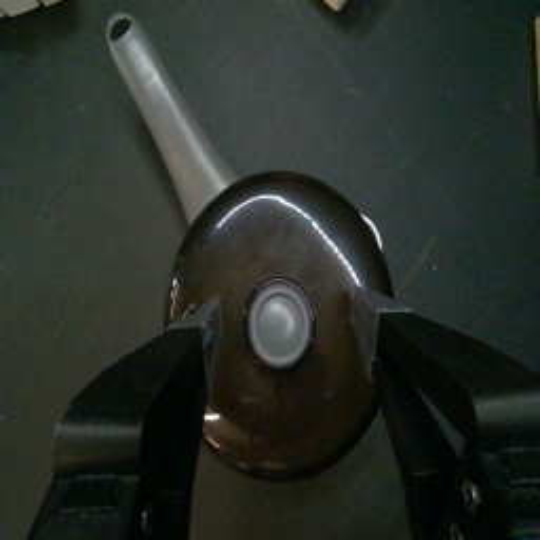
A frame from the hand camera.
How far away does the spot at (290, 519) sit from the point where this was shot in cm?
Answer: 17.8 centimeters
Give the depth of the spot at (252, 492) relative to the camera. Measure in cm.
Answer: 18.0 centimeters
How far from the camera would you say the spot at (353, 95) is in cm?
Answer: 19.9 centimeters
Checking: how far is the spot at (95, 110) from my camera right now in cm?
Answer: 20.5 centimeters
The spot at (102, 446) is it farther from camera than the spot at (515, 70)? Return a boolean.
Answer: false
